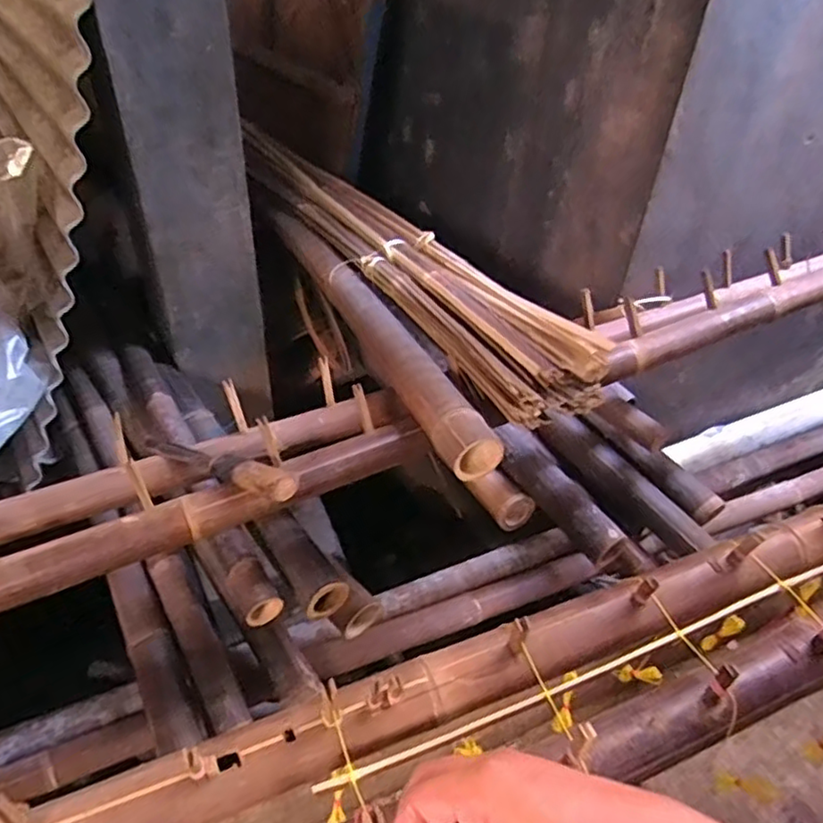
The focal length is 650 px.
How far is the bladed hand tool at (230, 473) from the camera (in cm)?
88.8
